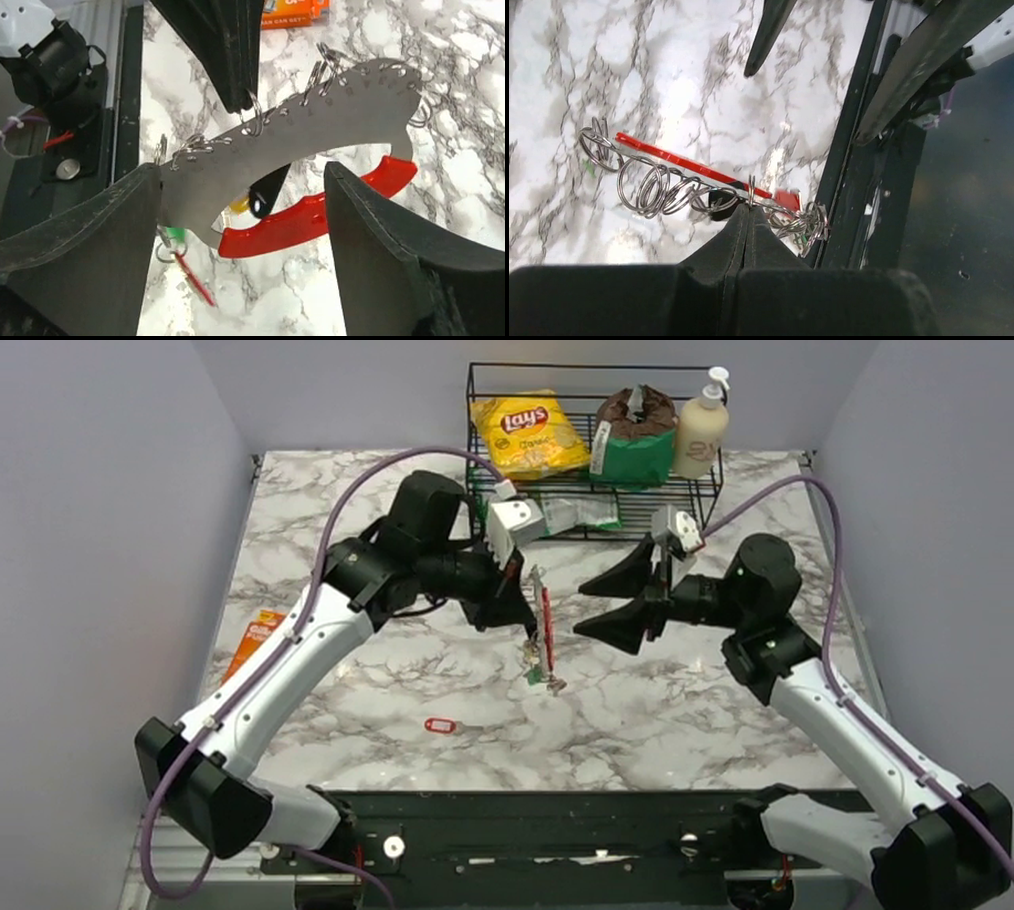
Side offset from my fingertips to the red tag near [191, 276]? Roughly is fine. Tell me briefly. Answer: Roughly 0.06 metres left.
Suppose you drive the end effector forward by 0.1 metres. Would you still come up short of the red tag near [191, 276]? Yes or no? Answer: no
